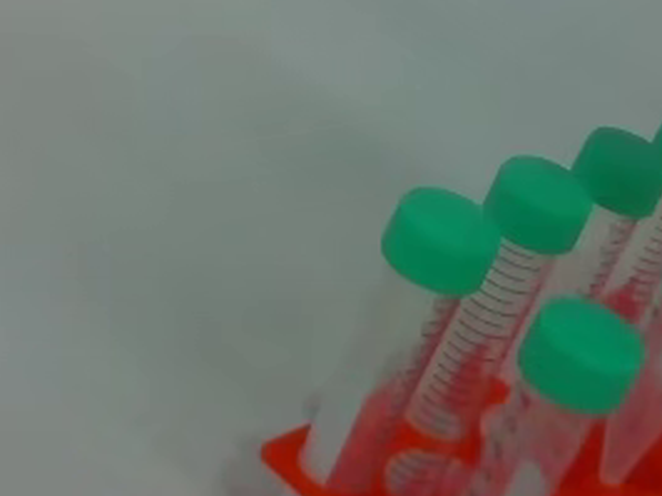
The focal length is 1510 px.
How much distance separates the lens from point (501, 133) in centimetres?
60.2

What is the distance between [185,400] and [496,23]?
348 millimetres

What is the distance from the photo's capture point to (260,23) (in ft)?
1.98

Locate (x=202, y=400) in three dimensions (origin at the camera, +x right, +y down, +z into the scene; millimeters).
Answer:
(-34, 40, 400)

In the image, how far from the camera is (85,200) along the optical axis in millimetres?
459

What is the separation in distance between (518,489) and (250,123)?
0.908ft

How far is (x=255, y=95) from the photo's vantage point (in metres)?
0.55

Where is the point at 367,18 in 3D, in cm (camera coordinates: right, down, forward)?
(1.5, -9.6, 64.7)

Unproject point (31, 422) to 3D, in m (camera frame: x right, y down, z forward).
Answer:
(-0.073, 0.043, 0.370)

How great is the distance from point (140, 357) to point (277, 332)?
0.157ft

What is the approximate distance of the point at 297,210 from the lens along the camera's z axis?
497mm

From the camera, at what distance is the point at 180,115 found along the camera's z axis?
521mm

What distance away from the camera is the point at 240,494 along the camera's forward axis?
14.74 inches

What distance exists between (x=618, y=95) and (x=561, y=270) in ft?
1.15

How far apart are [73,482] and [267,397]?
0.07 meters

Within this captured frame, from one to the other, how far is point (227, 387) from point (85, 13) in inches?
7.87

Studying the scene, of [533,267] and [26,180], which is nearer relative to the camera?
[533,267]

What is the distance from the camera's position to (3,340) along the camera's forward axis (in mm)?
392

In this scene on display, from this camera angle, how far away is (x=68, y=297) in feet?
1.37
